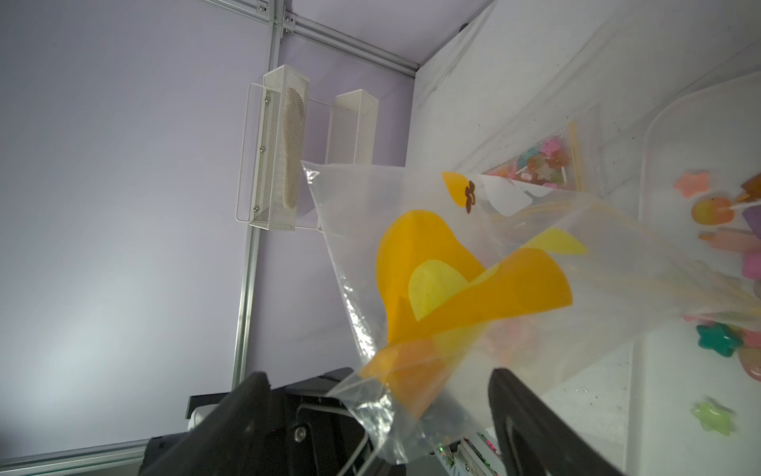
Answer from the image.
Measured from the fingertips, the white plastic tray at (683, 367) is 0.313 m away.
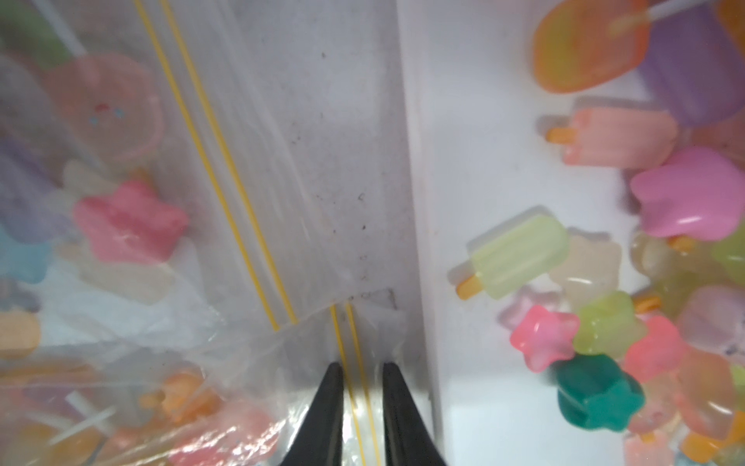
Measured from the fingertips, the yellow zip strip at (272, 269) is 0.050 m away.
